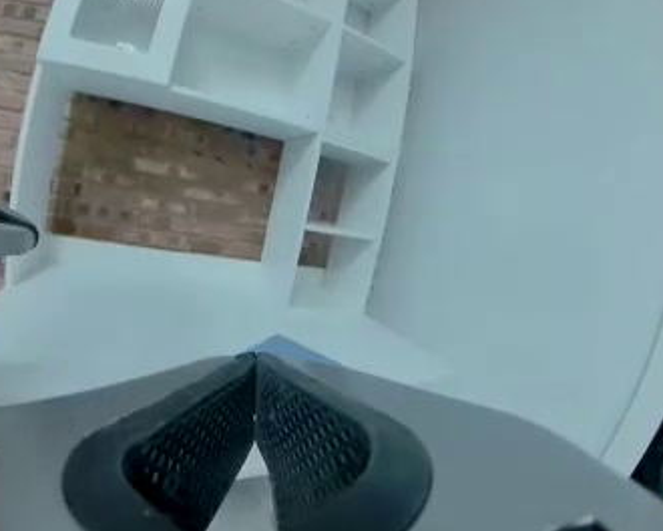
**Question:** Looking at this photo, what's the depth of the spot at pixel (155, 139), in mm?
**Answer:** 792

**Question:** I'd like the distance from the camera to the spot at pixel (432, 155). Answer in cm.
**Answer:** 117.3

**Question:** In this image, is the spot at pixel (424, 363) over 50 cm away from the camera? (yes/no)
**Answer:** Yes

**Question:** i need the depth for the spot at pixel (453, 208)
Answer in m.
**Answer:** 1.105

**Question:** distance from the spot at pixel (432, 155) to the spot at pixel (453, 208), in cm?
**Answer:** 23.6

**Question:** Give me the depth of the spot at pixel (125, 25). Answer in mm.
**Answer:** 467

